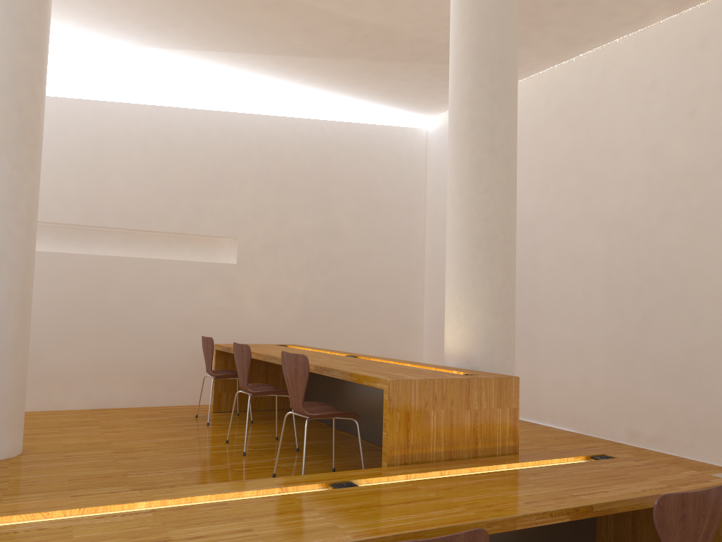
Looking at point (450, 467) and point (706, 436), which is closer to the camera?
point (450, 467)

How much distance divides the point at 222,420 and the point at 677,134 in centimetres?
412

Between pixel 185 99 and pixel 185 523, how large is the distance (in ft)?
16.7

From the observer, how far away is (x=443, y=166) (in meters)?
7.04

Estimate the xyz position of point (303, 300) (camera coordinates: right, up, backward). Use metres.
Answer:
(-0.60, -0.31, -6.57)

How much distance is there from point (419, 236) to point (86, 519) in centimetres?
564

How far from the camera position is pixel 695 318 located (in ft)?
13.9

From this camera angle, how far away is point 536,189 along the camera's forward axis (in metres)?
5.69

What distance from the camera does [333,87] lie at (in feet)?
21.0

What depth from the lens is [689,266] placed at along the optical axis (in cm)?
429

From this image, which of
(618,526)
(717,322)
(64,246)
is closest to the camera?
(618,526)

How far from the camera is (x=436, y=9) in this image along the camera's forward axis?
15.3ft

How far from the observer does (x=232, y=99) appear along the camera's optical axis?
6.45 m

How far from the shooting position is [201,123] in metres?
6.17

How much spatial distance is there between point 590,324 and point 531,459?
7.67 feet

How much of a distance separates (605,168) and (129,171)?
13.8 feet

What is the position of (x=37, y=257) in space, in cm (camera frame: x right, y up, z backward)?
(-282, 12, -545)

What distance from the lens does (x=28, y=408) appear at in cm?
536

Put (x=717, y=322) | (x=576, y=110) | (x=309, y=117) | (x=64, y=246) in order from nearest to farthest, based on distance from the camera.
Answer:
(x=717, y=322) < (x=576, y=110) < (x=64, y=246) < (x=309, y=117)

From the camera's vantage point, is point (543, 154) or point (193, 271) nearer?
point (543, 154)

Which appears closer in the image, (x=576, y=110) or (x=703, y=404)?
(x=703, y=404)

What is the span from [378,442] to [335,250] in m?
2.82

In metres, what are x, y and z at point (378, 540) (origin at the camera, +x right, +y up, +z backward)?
(0.05, -0.81, -1.88)
